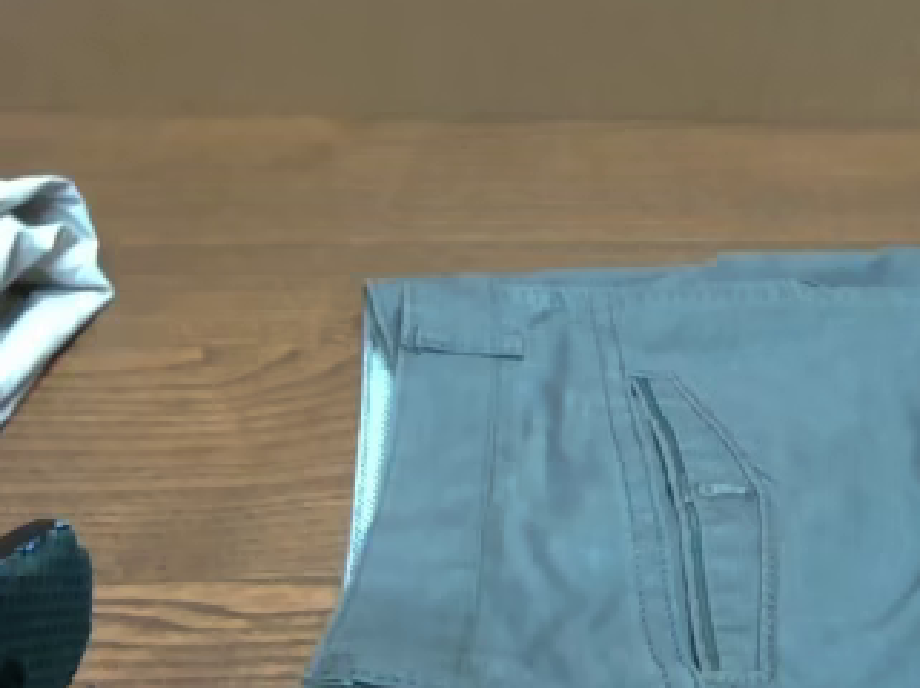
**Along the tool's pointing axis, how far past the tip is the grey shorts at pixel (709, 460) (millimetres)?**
205 mm ahead.

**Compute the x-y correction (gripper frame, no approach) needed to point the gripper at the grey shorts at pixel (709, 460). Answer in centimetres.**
It's 6.5 cm right and 15.1 cm down.

